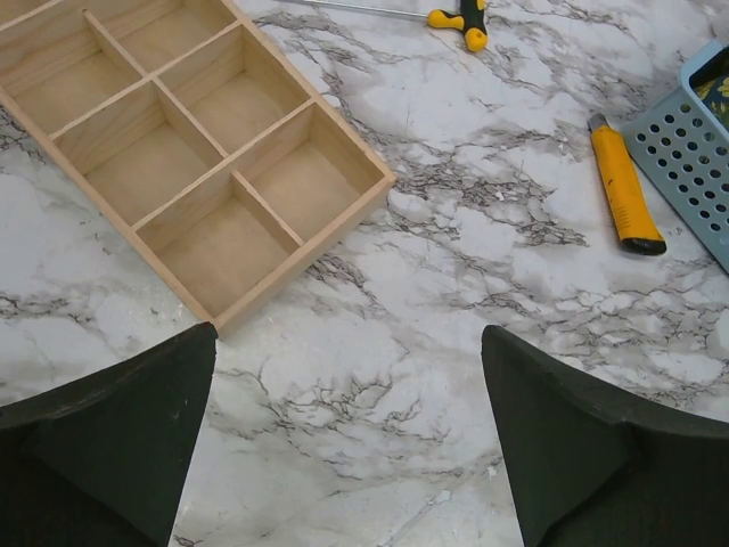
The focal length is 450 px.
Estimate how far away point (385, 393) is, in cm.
32.7
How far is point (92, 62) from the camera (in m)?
0.330
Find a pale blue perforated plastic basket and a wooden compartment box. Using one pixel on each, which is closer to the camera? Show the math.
Pale blue perforated plastic basket: at (677, 141), depth ≈ 37.5 cm
Wooden compartment box: at (226, 170), depth ≈ 29.0 cm
Depths: 29.0 < 37.5
Answer: wooden compartment box
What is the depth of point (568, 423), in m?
0.086
